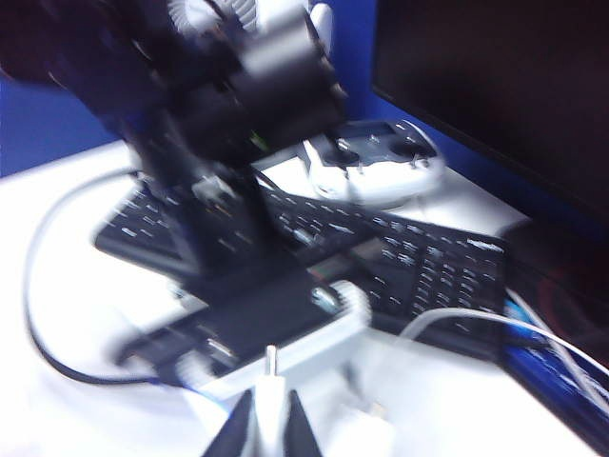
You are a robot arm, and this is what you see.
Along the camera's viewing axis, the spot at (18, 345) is 17.3 in out.
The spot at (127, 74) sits 7.4 in from the camera.
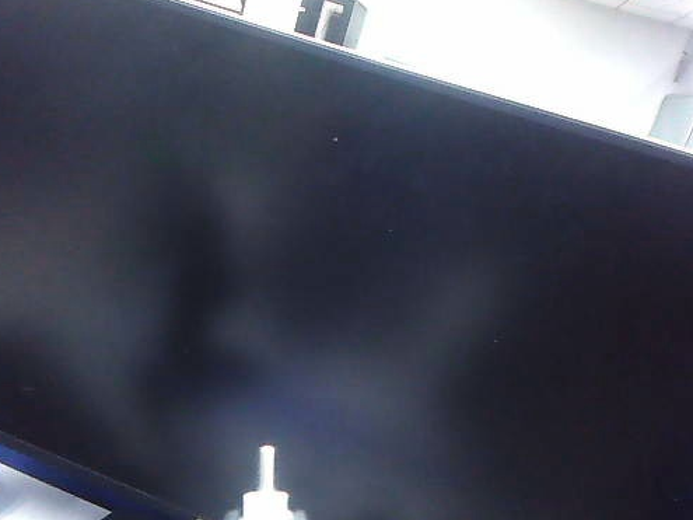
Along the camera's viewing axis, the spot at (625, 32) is 182.4 in out.
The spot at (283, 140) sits 15.1 in from the camera.
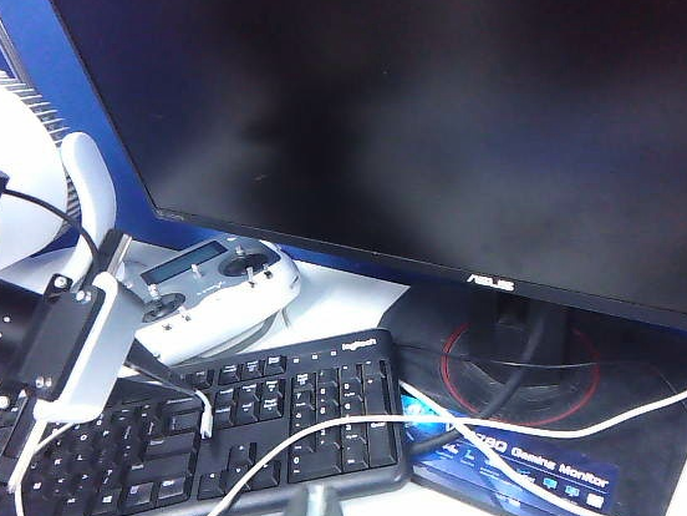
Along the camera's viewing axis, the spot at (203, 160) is 16.8 in out.
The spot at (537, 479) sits 14.8 in from the camera.
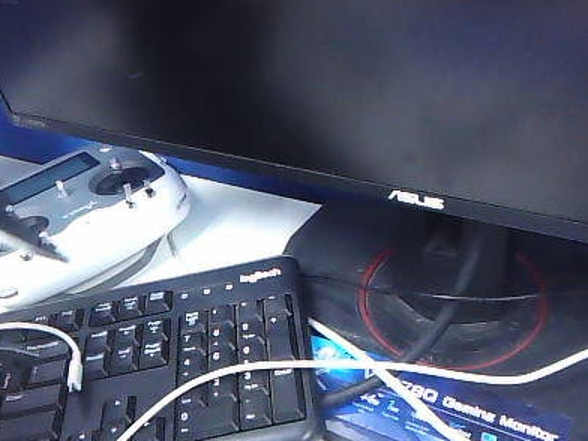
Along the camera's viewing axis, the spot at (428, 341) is 16.2 in out.
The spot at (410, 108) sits 12.5 in from the camera.
